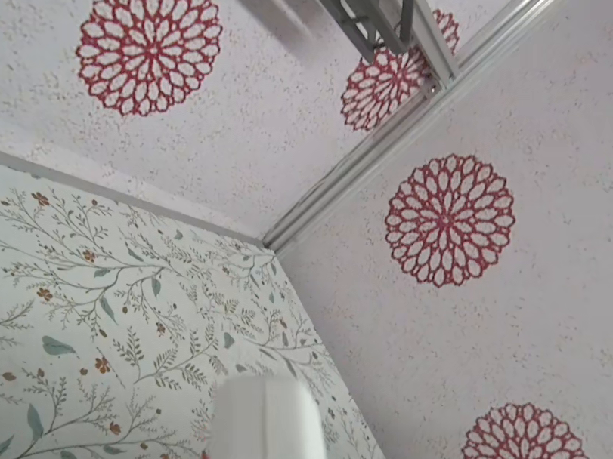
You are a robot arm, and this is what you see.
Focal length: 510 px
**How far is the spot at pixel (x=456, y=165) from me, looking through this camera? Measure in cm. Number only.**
88.9

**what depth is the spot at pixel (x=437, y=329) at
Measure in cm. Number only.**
85.1

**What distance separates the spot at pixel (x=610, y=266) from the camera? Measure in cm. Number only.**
76.0

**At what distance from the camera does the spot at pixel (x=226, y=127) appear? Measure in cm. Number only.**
73.4

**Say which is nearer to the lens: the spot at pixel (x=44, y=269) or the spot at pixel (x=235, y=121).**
spot at pixel (x=44, y=269)

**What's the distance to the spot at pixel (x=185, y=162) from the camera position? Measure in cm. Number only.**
73.7

